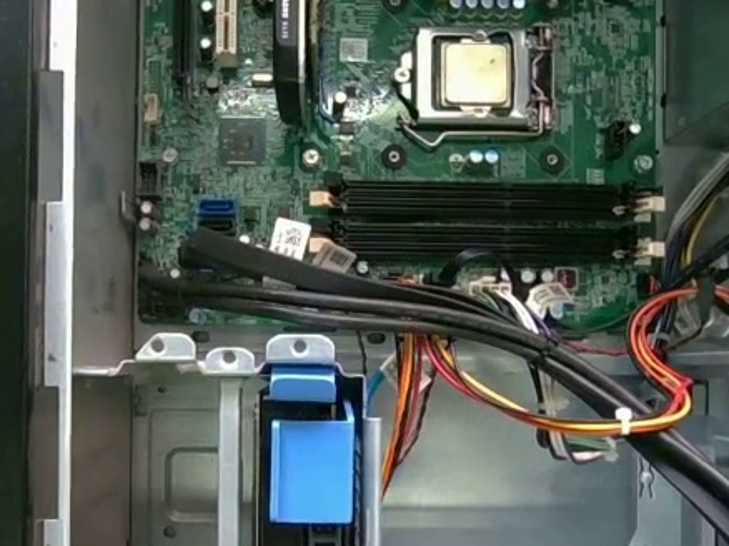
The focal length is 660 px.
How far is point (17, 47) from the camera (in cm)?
15.2
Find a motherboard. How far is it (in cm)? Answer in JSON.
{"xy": [366, 114], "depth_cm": 31.2}
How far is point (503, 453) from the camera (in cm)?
32.8
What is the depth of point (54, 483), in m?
0.159
